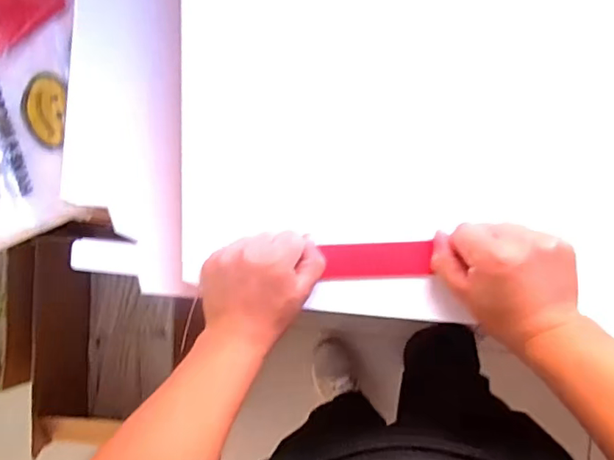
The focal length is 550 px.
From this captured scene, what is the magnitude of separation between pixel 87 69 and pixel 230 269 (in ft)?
0.748

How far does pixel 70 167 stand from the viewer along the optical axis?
472 millimetres

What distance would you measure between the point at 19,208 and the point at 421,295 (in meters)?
0.370

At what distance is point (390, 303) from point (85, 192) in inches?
11.09

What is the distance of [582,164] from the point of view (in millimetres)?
585

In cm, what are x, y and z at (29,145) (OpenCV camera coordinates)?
(-26.3, -7.8, 49.4)

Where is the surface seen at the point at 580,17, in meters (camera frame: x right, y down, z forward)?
(0.244, -0.191, 0.551)

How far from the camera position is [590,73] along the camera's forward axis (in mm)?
561

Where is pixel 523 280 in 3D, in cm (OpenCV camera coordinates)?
(14.8, 3.8, 40.4)

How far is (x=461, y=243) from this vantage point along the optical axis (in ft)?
1.410

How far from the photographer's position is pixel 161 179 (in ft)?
1.577

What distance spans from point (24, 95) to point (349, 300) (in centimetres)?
35.5

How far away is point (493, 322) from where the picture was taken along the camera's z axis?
414mm

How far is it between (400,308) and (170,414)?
21.3 centimetres

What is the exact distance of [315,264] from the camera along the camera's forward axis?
44.5 centimetres

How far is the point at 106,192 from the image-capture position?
47.4 centimetres

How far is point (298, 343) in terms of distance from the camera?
4.170 ft
